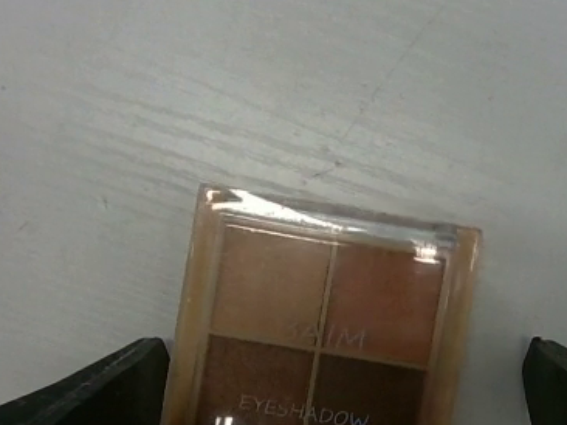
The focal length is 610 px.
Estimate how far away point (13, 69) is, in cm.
15.0
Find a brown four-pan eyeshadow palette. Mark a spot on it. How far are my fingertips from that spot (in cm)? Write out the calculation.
Where the fingertips would meet: at (343, 354), depth ≈ 14.9 cm
Brown four-pan eyeshadow palette: at (326, 310), depth ≈ 14.4 cm
Forward = object depth − fingertip depth = 14.4 − 14.9 = -0.5 cm
Right of the fingertips ≈ -0.4 cm
Down from the fingertips ≈ -1.1 cm
Total distance = √(forward² + right² + down²) = √((-0.5)² + (-0.4)² + (-1.1)²) = 1.3 cm
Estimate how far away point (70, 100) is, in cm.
15.0
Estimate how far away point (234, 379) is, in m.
0.143
